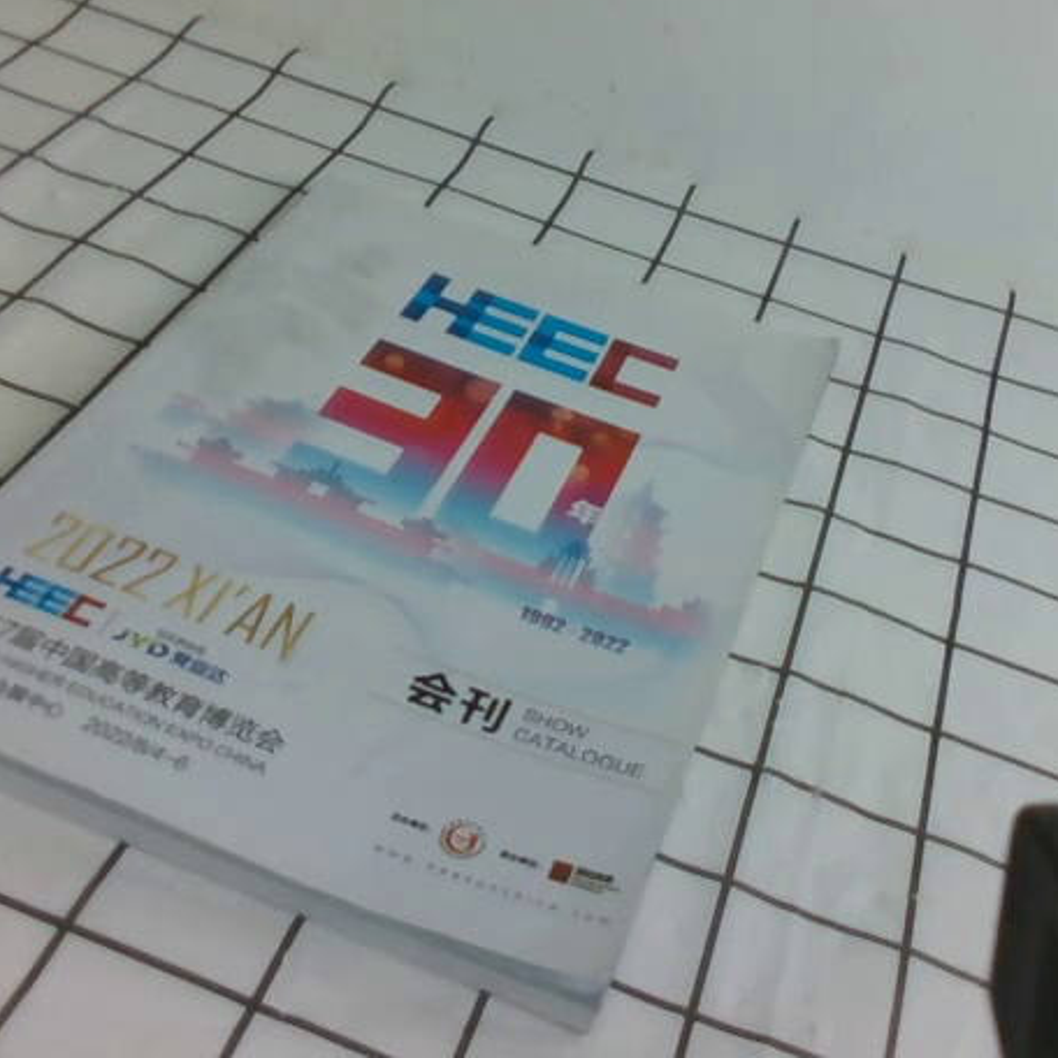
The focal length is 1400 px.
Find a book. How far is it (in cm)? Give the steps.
Location: (353, 611)
Opposite edges: (49, 445), (713, 689)
Apparent size = sqrt((713 - 49)^2 + (689 - 445)^2) = 707 px
Physical size ≈ 21.6 cm
Depth = focal length * physical size / apparent size = 1400 * 21.6 / 707 = 42.8 cm
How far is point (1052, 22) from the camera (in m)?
0.541
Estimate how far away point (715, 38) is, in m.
0.590
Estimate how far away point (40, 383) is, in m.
0.463
